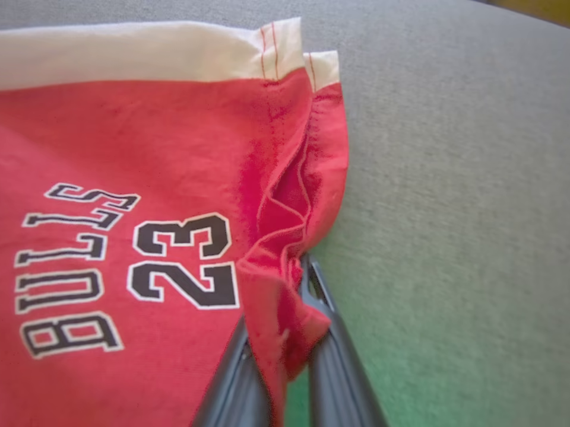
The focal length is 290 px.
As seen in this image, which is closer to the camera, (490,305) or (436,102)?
(490,305)

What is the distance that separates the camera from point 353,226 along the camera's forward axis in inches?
4.55

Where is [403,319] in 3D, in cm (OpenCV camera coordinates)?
(4.2, 3.8, 10.1)

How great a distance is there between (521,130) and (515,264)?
0.224 feet

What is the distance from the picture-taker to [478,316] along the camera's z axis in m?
0.10

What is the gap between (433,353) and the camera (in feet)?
0.32

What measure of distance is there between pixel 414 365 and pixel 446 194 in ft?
0.22

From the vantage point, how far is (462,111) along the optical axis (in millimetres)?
140

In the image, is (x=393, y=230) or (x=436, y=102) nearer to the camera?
(x=393, y=230)

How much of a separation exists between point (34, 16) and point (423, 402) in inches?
12.46

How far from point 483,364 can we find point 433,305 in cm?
2.5

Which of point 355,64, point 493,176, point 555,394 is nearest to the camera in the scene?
point 555,394

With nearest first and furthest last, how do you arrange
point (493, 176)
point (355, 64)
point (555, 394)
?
point (555, 394) < point (493, 176) < point (355, 64)

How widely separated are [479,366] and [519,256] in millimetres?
45

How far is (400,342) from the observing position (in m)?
0.10

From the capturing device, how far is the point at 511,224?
0.12 m

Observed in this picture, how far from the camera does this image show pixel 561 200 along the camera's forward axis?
12.1 centimetres

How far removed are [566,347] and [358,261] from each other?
0.08m

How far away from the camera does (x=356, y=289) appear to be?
0.11 m

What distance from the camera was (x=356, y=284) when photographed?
0.354 feet

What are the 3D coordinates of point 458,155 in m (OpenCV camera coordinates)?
(0.075, -0.025, 0.129)

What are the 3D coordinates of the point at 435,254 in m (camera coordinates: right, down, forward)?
(0.057, 0.015, 0.109)

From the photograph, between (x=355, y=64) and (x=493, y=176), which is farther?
(x=355, y=64)
